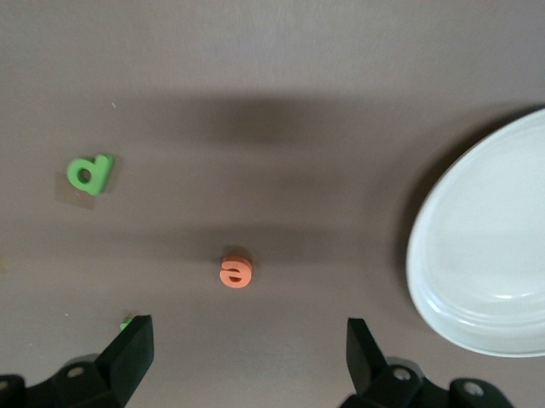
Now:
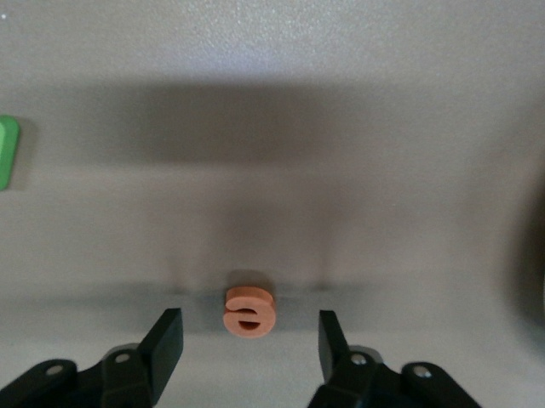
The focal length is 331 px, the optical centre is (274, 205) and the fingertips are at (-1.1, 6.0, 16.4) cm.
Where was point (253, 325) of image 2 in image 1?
[237, 279]
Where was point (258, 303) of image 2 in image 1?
[241, 265]
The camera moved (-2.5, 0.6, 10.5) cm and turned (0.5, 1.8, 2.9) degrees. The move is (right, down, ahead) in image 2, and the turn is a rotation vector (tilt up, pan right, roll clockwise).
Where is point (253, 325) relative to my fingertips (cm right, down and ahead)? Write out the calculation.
In image 1: (237, 279)
Lens distortion: small
With the camera's turn undone = (237, 279) rotated by (-0.5, -1.8, -2.9) degrees = (230, 284)
Shift in y = 284 - 325 = -41 px
Pixels from centre = 284 - 205 = 79 px
Depth = (focal length * move down - pixels from centre * move ahead) / shift = (331 * 0.6 - 79 * 10.5) / (-41) = (198.6 - 829.5) / (-41) = -630.9 / (-41) = 15.4 cm
Right of the camera = (x - centre x) * depth / focal length = (253 - 274) * 15.4 / 331 = -1.0 cm
Down from the camera = (y - centre y) * depth / focal length = (325 - 205) * 15.4 / 331 = 5.6 cm
Offset = (right, down, depth) - fingertips = (-1.0, 5.6, 15.4) - (-1.1, 6.0, 16.4) = (0.1, -0.4, -1.0) cm
Between the fingers? yes
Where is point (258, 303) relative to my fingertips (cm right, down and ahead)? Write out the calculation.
In image 1: (241, 265)
Lens distortion: small
With the camera's turn undone = (241, 265) rotated by (-0.5, -1.8, -2.9) degrees = (234, 270)
Shift in y = 270 - 303 = -33 px
Pixels from centre = 270 - 205 = 65 px
Depth = (focal length * move down - pixels from centre * move ahead) / shift = (331 * 0.6 - 65 * 10.5) / (-33) = (198.6 - 682.5) / (-33) = -483.9 / (-33) = 14.7 cm
Right of the camera = (x - centre x) * depth / focal length = (258 - 274) * 14.7 / 331 = -0.7 cm
Down from the camera = (y - centre y) * depth / focal length = (303 - 205) * 14.7 / 331 = 4.4 cm
Offset = (right, down, depth) - fingertips = (-0.7, 4.4, 14.7) - (-1.1, 6.0, 16.4) = (0.4, -1.6, -1.7) cm
Between the fingers? no
